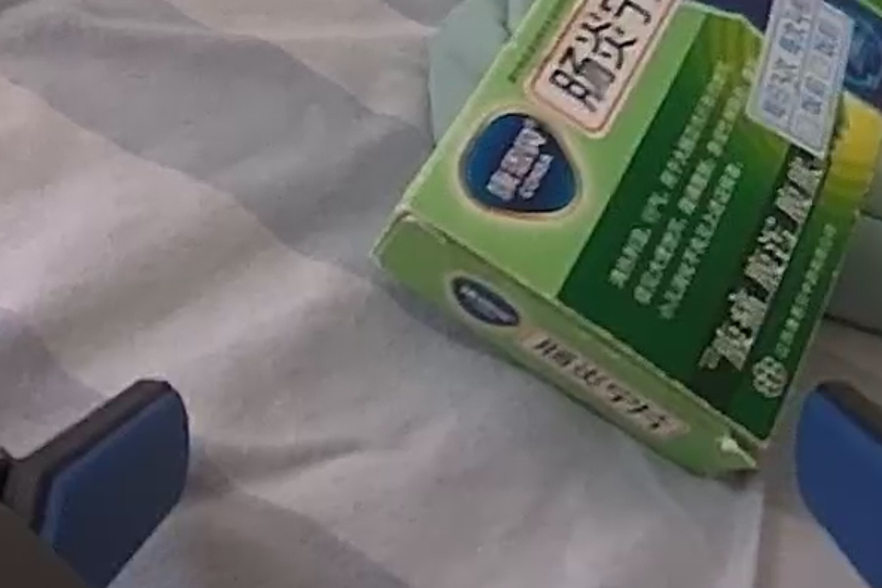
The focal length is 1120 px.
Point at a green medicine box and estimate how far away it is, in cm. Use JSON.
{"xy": [634, 212], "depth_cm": 19.3}
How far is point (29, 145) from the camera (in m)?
0.211
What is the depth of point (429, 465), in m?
0.178
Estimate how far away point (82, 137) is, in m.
0.220
